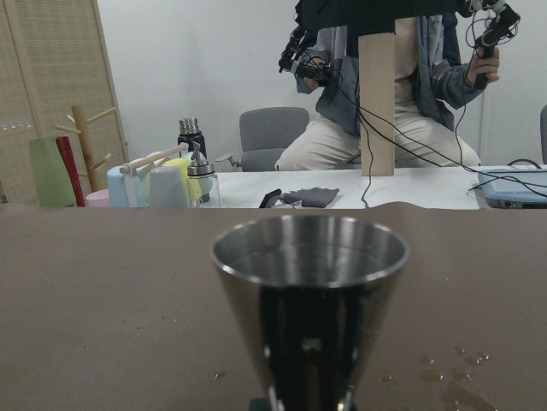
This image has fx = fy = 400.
<question>How far does the spot at <444, 187> lie from the point of view of this shot (cm)?</question>
<answer>87.9 centimeters</answer>
<question>How much distance separates the camera from the spot at <158, 342> (cm)?</question>
<answer>30.2 centimeters</answer>
<question>depth check: the spot at <522, 210> beyond the spot at <495, 306>?</question>
<answer>yes</answer>
<question>Please report the distance between the lens and the spot at <403, 362>. I need it in cm.</question>
<answer>25.9 centimeters</answer>
<question>Find which of the spot at <312, 168> and the spot at <75, 393> lies farther from the camera.</question>
<answer>the spot at <312, 168></answer>
